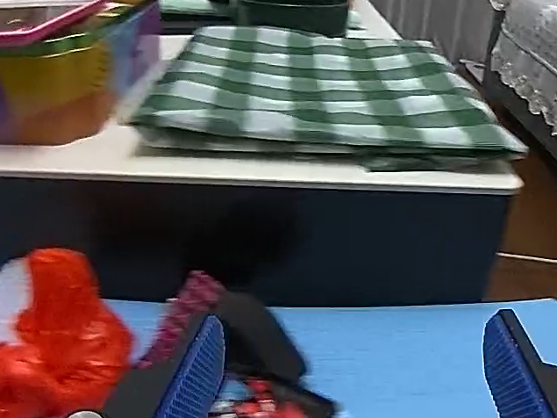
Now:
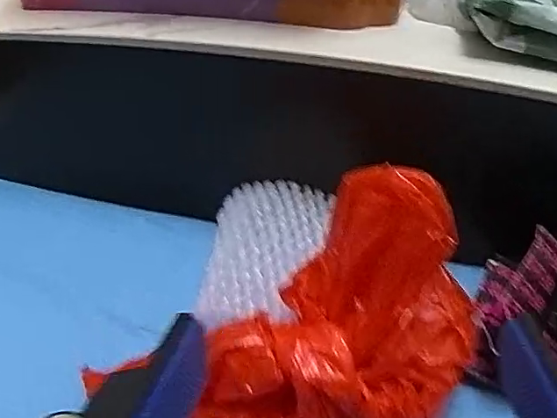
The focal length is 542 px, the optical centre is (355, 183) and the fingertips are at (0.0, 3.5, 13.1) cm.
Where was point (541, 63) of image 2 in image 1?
[185, 152]
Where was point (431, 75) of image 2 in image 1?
[101, 176]
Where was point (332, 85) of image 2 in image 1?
[45, 189]
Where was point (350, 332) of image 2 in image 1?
[42, 349]
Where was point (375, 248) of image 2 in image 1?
[42, 298]
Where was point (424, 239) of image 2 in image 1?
[69, 290]
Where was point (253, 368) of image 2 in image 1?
out of view
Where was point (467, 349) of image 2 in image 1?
[119, 356]
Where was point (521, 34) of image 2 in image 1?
[168, 134]
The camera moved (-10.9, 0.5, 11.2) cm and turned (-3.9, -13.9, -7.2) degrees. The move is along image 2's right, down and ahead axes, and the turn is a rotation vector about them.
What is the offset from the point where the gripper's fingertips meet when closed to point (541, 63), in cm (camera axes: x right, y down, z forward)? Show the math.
Match in image 1: (185, 152)
Lens distortion: too large to triangulate
Estimated depth ≈ 24.4 cm
Right of the camera ≈ 8.9 cm
Down from the camera ≈ -5.7 cm
Offset = (right, down, depth) - fingertips = (8.9, -5.7, 24.4) - (0.0, 3.5, 13.1) = (8.9, -9.2, 11.3) cm
Would closing now pinch that exact spot? no
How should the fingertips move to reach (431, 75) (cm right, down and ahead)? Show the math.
Match in image 1: (101, 176)
Lens distortion: too large to triangulate
Estimated depth ≈ 22.7 cm
Right of the camera = (x - centre x) · depth / focal length = (431 - 355) · 22.7 / 542 = 3.2 cm
Down from the camera = (y - centre y) · depth / focal length = (75 - 183) · 22.7 / 542 = -4.5 cm
Offset = (right, down, depth) - fingertips = (3.2, -4.5, 22.7) - (0.0, 3.5, 13.1) = (3.2, -8.0, 9.6) cm
Would closing now pinch that exact spot? no
